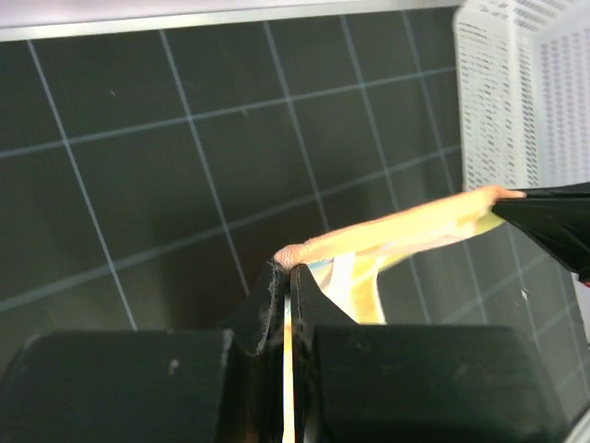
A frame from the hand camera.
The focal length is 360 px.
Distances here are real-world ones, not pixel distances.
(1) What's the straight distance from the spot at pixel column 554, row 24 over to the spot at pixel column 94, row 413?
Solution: 30 inches.
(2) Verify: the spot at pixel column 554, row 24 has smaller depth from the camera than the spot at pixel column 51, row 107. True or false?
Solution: False.
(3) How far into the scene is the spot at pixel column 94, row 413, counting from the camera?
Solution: 1 inch.
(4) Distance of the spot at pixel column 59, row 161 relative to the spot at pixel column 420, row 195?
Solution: 16 inches.
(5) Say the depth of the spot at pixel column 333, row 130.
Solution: 16 inches.
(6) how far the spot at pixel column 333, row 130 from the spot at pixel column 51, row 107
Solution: 11 inches.
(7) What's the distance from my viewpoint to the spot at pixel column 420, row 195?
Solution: 18 inches.
